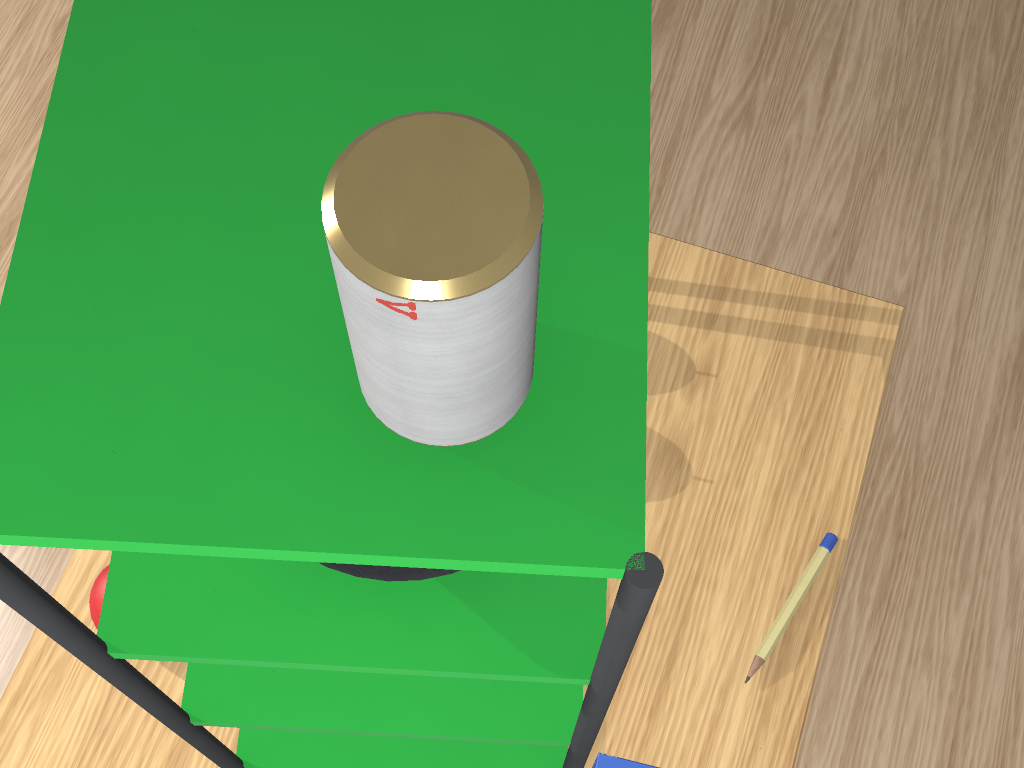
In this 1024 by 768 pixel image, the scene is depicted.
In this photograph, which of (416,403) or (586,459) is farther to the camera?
(586,459)

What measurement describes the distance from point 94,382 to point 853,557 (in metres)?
1.591

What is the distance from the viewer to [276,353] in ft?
1.642

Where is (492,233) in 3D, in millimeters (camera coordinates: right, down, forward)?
(-6, -44, 382)

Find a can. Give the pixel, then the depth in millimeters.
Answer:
[437, 272], 376 millimeters

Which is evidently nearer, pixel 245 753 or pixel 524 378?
pixel 524 378

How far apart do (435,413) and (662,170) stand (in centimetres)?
180.1

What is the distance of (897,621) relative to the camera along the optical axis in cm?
188.2

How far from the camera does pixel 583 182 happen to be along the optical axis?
1.751 feet

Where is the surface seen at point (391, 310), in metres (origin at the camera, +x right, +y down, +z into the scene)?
(-0.036, -0.022, 0.388)

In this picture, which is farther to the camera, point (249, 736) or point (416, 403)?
point (249, 736)

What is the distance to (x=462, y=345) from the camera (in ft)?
1.335

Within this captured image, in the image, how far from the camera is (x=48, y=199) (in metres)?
0.528

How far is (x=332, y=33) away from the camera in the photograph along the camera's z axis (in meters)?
0.563

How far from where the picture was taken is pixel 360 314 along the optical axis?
0.405 m

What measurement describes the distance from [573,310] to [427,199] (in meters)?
0.135

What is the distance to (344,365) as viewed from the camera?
499 mm

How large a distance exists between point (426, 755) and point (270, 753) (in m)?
0.118
